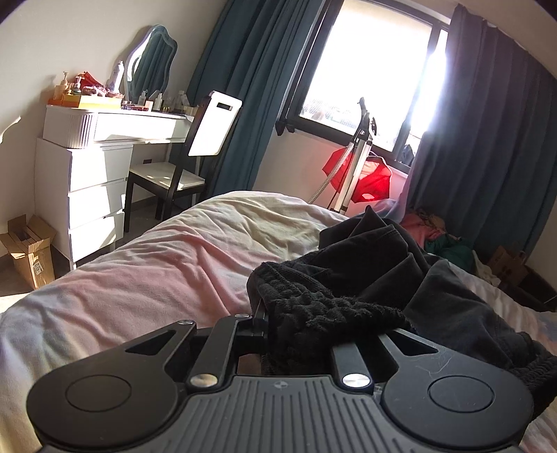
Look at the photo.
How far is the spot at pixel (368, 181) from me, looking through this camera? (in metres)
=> 1.38
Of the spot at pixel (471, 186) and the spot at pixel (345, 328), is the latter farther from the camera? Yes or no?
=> no
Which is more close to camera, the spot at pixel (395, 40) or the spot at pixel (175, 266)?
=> spot at pixel (175, 266)
